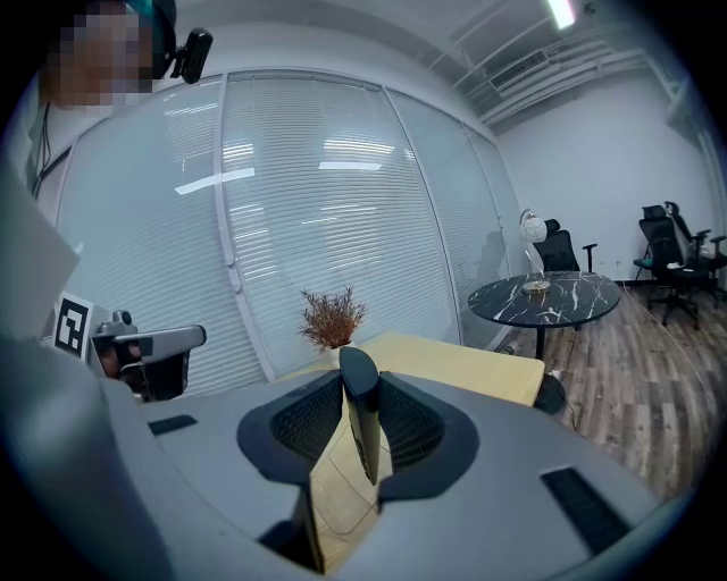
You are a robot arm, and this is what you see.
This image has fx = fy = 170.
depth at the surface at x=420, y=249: 91.7 cm
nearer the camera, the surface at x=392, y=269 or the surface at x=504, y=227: The surface at x=392, y=269
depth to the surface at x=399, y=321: 84.6 cm
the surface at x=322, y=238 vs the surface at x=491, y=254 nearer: The surface at x=322, y=238
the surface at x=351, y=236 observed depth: 74.7 cm
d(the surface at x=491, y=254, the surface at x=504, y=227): 58.3 cm
